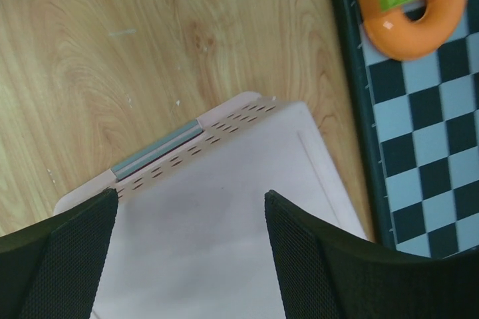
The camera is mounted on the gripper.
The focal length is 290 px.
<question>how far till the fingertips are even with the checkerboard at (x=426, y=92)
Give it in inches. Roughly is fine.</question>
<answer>Something like 5 in.</answer>
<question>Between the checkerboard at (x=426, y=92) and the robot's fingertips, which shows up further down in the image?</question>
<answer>The robot's fingertips are further down in the image.</answer>
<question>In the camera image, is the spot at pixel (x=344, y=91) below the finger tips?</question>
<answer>No.</answer>
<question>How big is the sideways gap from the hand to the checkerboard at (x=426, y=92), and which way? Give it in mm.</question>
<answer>From here, 214 mm to the right.</answer>
